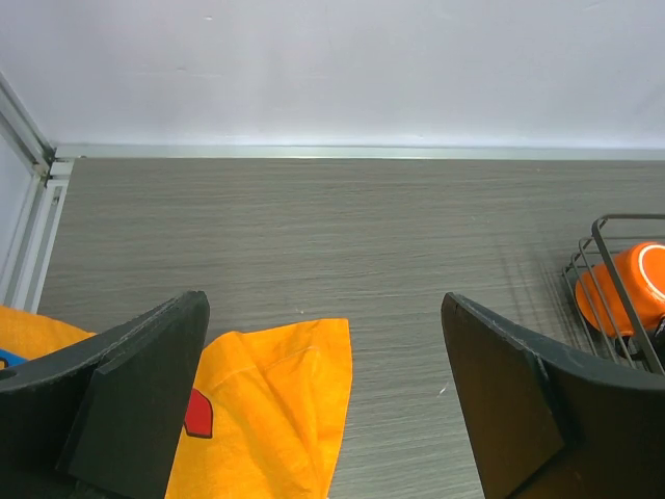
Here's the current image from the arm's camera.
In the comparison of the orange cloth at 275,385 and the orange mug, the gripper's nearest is the orange cloth.
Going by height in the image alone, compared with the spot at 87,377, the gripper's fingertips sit higher.
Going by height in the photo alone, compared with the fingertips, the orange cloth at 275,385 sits lower.
